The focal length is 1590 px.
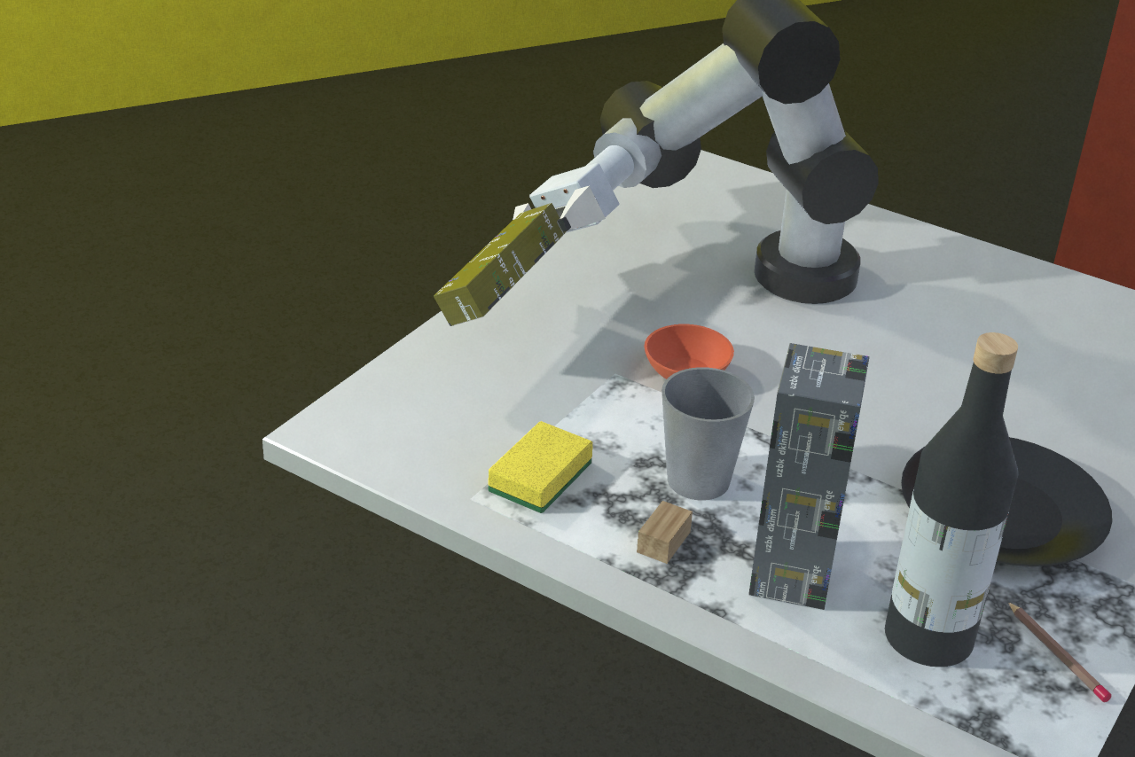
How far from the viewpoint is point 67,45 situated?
3.950 metres

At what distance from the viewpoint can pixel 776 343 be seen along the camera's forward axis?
1.722m

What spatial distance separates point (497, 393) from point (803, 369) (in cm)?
42.7

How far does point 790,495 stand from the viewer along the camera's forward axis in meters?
1.319

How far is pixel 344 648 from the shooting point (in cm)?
254.6

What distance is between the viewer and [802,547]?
4.417ft

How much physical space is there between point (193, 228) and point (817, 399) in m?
2.601

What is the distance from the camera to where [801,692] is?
130.0 cm

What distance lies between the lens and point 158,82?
161.56 inches

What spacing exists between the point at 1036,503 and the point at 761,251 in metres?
0.462

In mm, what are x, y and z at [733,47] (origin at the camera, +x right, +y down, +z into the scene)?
(173, -345, 1656)

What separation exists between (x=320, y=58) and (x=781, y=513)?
3199 millimetres

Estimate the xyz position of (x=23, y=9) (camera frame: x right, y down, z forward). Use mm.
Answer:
(-1321, -897, 3855)

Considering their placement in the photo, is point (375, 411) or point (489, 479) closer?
point (489, 479)

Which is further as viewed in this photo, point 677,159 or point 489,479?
point 677,159

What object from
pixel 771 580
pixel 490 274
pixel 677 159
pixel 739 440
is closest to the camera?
pixel 771 580

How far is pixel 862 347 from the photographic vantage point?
5.653 feet

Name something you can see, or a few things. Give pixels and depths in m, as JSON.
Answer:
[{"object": "bowl", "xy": [687, 348], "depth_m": 1.689}, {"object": "pencil", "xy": [1061, 653], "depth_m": 1.336}]
